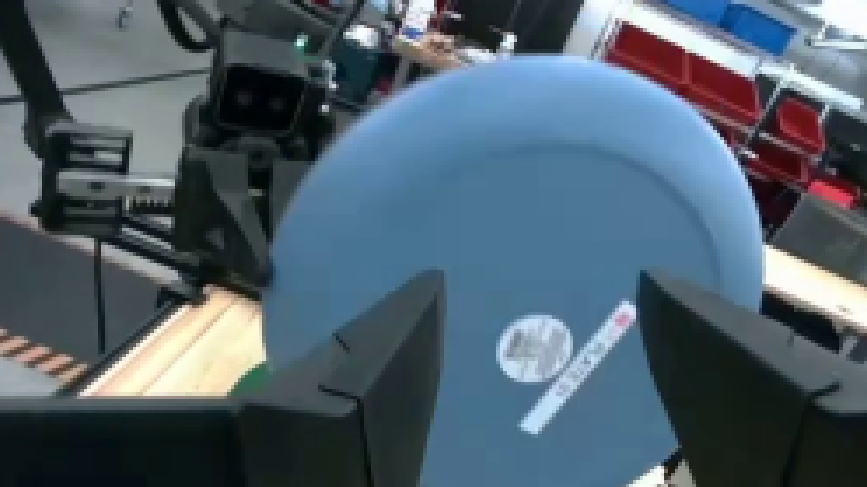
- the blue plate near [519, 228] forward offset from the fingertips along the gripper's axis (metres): 0.125
